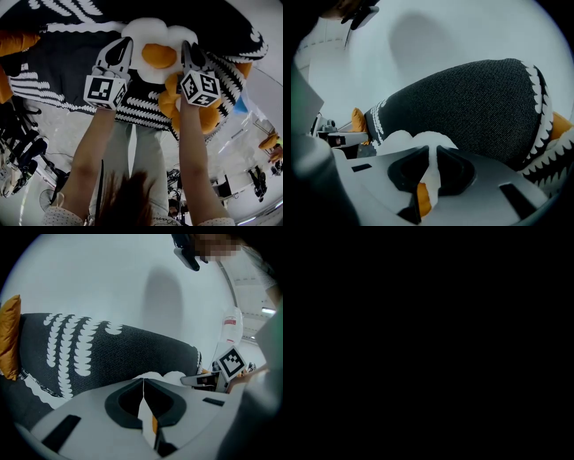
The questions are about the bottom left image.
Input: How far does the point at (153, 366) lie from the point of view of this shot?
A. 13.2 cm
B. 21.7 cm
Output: B.
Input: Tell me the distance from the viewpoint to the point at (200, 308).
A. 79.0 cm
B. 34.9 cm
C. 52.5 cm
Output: B.
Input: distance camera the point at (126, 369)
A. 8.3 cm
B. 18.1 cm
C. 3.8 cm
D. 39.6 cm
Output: B.
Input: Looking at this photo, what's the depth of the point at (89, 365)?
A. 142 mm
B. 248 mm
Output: A.
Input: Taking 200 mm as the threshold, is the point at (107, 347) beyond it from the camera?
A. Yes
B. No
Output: B.
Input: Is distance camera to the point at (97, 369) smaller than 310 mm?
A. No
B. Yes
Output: B.
